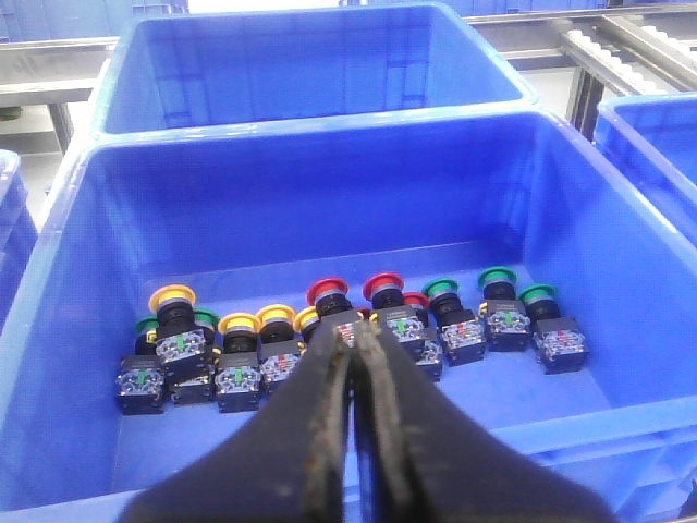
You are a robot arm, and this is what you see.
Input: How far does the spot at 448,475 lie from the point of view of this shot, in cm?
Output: 6.5 cm
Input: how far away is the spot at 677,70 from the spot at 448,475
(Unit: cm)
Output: 112.3 cm
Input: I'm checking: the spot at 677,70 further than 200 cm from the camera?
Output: No
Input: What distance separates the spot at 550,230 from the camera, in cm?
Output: 50.7 cm
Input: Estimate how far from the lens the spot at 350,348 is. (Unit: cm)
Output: 11.9 cm
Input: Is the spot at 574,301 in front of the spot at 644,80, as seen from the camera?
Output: Yes
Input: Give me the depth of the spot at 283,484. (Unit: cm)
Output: 6.3 cm
